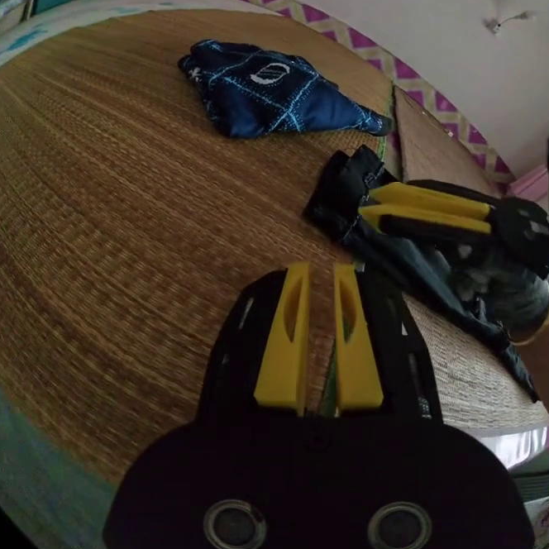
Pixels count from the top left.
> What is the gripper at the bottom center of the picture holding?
Nothing, it's empty.
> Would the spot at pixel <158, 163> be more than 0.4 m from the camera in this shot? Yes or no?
no
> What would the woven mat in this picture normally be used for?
It is normally spread out on a surface for people to sit or lie on.
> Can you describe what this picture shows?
A black gripper with yellow fingers points toward a brown woven surface where a folded blue cloth item lies, while a second similar gripper is over a dark garment on the right.
